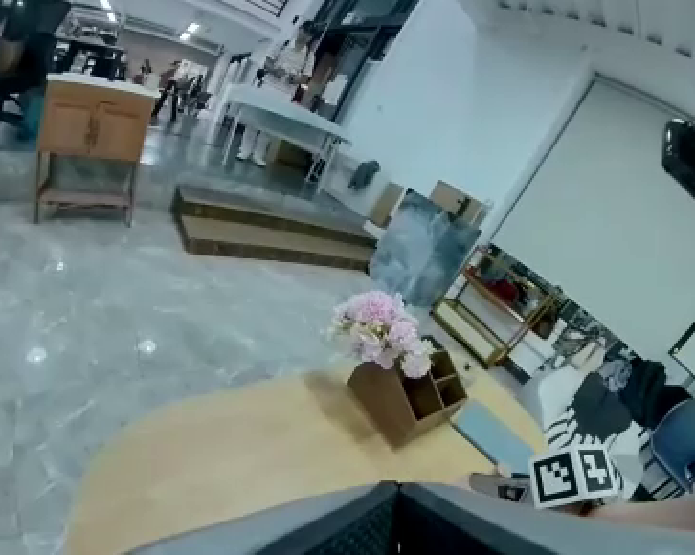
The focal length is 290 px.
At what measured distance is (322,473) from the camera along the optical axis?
347mm

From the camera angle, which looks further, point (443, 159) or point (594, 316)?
point (443, 159)

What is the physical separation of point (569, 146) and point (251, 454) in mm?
2964

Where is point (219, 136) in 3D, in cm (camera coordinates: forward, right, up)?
(417.4, -191.5, 212.0)

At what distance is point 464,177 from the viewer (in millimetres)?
2548

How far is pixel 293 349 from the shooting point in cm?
131.5

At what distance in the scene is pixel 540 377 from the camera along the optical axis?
1.492 metres

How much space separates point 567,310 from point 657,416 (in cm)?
109.4

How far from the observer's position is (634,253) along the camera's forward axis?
1.588m

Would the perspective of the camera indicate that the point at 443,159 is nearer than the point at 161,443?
No

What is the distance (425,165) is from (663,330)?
2.596 m

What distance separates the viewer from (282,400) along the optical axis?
1.444ft

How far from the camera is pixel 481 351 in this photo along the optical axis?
193.9cm

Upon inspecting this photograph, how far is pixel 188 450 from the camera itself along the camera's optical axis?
30.9cm

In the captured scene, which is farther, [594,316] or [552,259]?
[552,259]

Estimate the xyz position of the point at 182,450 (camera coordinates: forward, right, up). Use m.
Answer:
(0.305, -0.217, -0.206)

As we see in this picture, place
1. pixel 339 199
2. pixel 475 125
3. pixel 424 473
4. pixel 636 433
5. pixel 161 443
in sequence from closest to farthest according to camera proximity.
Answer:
pixel 161 443
pixel 424 473
pixel 636 433
pixel 475 125
pixel 339 199

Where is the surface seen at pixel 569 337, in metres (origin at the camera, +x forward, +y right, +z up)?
(1.734, 1.649, -0.391)

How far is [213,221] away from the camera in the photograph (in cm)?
196.5

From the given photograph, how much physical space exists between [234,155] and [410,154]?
6.568 ft

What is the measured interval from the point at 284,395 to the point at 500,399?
63.4 cm

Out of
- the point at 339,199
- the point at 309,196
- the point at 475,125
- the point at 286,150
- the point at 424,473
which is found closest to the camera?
the point at 424,473

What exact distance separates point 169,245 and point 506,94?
2947 mm
